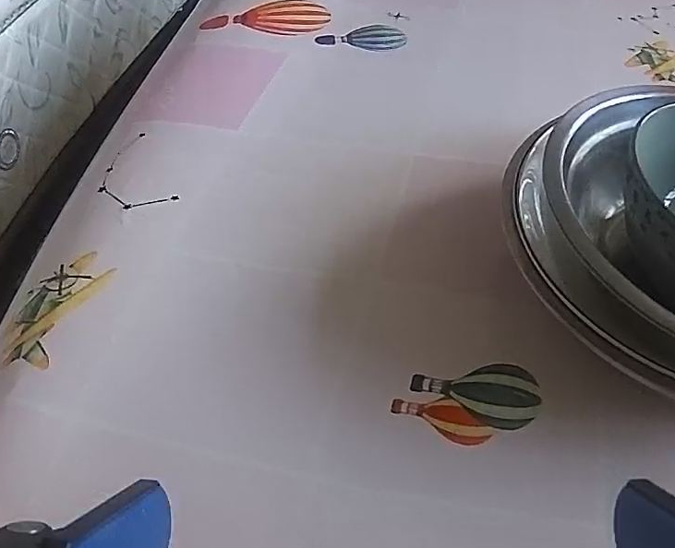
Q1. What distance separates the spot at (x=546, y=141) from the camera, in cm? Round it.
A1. Approximately 27 cm

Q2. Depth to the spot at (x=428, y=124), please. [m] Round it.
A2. Approximately 0.39 m

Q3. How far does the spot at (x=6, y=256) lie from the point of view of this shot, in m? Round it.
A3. Approximately 0.67 m

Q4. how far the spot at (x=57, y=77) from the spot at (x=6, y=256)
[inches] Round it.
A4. Approximately 9 in

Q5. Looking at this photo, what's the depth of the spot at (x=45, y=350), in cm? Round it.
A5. Approximately 29 cm

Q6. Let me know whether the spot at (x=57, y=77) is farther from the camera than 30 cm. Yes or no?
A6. Yes

